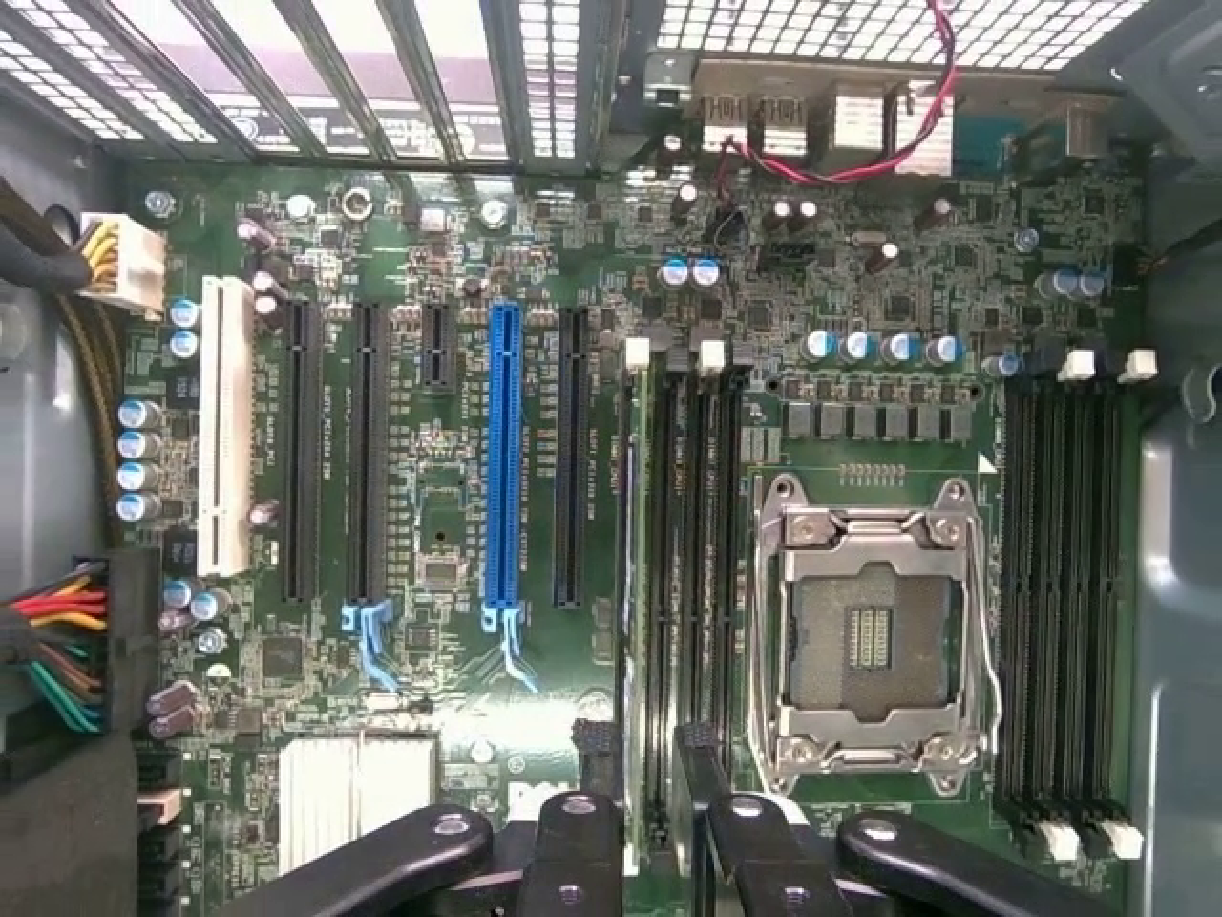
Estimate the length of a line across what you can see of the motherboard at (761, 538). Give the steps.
Physical size ≈ 32.0 cm
Endpoints: (130, 542), (1133, 536)
Size in the image = √((1133 − 130)² + (542 − 536)²) = 1003 px
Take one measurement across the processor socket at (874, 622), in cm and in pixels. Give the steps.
Physical size ≈ 8.4 cm
Endpoints: (871, 771), (877, 507)
Size in the image = √((877 − 871)² + (771 − 507)²) = 264 px
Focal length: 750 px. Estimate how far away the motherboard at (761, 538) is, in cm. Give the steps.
Depth = focal length × physical size ÷ size in the image = 750 × 32.0 ÷ 1003 = 23.9 cm
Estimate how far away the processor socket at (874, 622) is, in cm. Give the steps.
Depth = focal length × physical size ÷ size in the image = 750 × 8.4 ÷ 264 = 23.9 cm
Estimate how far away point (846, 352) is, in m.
0.234
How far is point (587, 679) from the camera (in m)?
0.236
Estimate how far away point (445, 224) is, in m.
0.232
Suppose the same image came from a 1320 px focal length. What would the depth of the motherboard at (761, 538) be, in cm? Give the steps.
Depth = focal length × physical size ÷ size in the image = 1320 × 32.0 ÷ 1003 = 42.1 cm
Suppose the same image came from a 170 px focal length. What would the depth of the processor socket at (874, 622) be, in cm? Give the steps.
Depth = focal length × physical size ÷ size in the image = 170 × 8.4 ÷ 264 = 5.4 cm
